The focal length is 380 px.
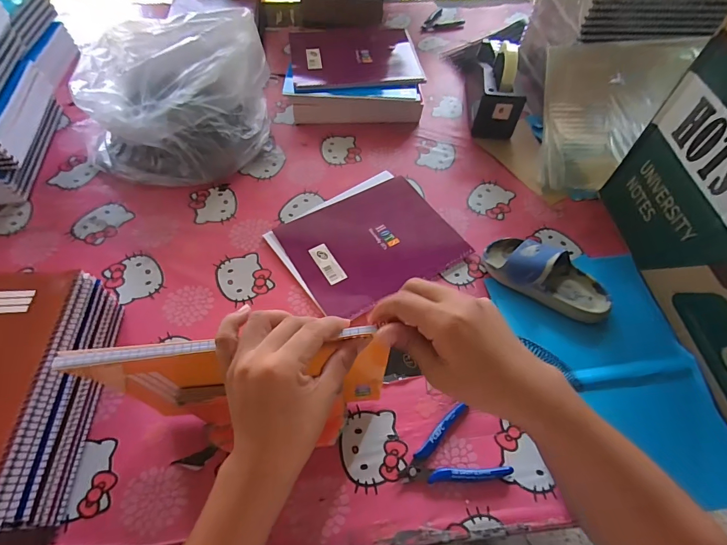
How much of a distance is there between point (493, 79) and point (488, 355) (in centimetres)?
63.5

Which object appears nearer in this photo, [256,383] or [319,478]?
[256,383]

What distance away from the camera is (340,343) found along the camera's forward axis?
0.972ft

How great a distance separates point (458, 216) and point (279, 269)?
306mm

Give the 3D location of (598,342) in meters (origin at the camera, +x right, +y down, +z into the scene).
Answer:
(0.305, 0.091, 0.497)

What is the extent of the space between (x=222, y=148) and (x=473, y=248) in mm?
440

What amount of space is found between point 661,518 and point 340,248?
45.4 centimetres

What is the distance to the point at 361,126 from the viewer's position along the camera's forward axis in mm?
761

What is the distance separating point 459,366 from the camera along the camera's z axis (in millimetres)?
248

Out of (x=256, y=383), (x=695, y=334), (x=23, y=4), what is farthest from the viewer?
(x=23, y=4)

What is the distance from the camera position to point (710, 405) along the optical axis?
18.46 inches

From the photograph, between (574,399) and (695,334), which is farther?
(695,334)

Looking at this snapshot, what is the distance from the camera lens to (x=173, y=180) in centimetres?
64.9

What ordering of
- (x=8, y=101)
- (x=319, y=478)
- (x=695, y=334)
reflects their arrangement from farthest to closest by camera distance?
(x=8, y=101)
(x=695, y=334)
(x=319, y=478)

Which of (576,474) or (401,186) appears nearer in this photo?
(576,474)

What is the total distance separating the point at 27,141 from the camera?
0.609m

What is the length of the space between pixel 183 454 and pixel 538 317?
475 millimetres

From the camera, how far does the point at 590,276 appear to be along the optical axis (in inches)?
21.45

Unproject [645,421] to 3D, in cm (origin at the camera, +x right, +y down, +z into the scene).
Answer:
(34.6, 18.2, 47.1)

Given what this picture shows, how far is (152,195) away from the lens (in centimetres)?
64.2

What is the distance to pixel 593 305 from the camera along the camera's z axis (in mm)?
529

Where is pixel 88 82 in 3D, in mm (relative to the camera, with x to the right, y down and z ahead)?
(-446, -308, 622)

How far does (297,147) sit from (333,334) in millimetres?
526
